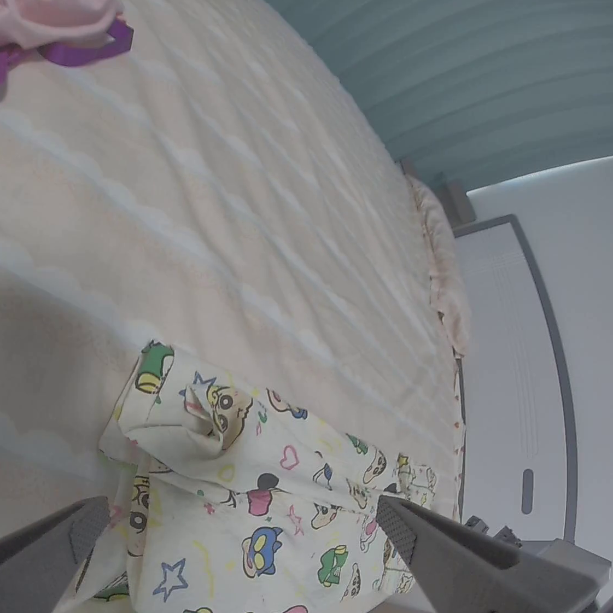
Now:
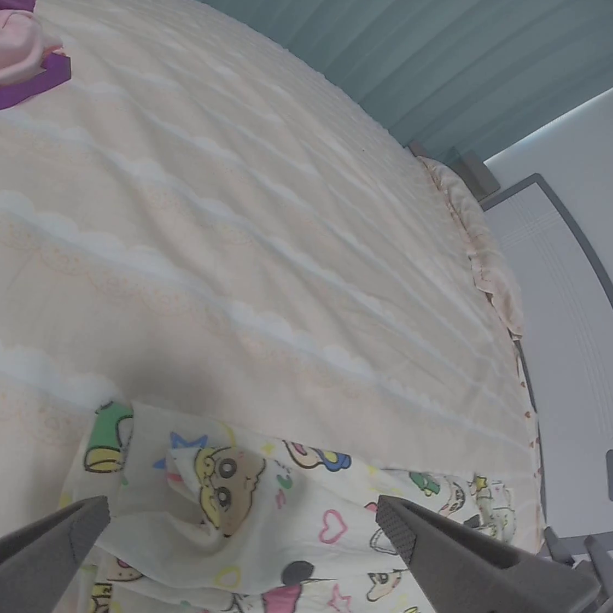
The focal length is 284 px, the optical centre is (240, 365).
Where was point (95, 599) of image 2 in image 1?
[137, 487]
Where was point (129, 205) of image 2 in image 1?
[176, 190]
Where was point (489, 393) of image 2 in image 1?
[423, 396]
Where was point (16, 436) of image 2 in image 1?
[84, 359]
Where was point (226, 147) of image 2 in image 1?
[250, 149]
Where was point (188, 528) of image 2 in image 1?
[200, 438]
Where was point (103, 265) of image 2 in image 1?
[155, 237]
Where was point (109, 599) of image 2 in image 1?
[147, 487]
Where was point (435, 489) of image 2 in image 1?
[364, 449]
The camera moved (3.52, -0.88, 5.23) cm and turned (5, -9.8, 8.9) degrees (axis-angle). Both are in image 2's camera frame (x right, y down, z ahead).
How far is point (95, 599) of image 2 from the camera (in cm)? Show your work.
Match in image 1: (137, 487)
Lens distortion: too large to triangulate
Depth by eye ≈ 8.0 cm
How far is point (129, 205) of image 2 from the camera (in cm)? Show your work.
Match in image 1: (176, 190)
Lens distortion: too large to triangulate
Depth by eye ≈ 15.3 cm
